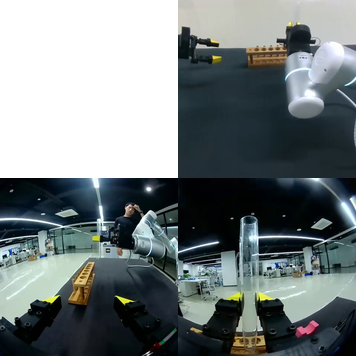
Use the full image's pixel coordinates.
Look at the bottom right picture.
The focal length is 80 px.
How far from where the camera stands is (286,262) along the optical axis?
6.144 meters

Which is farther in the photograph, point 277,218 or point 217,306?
point 277,218

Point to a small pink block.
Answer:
(306,329)

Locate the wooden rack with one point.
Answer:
(235, 349)

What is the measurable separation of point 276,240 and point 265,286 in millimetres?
2717

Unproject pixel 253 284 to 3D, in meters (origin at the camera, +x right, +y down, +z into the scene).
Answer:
(-0.015, 0.021, 0.088)

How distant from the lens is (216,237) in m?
2.689

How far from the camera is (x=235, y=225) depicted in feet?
7.781

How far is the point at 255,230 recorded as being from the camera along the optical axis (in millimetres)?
90

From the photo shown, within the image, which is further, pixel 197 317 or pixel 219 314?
pixel 197 317

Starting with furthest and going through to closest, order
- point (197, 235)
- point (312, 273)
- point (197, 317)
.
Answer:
point (312, 273), point (197, 235), point (197, 317)

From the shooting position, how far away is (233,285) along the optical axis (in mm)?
4484

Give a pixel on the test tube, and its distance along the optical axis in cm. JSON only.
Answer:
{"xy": [249, 263], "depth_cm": 8.6}

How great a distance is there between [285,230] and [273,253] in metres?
2.329

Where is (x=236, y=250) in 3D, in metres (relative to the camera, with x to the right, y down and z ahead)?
(-1.992, -1.058, 4.745)

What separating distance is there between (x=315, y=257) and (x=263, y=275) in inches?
173.58

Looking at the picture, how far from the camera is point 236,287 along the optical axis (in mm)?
4267

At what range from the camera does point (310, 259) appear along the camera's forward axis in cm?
566.4

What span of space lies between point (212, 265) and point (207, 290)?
3.179 meters

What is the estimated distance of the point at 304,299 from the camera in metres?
2.099
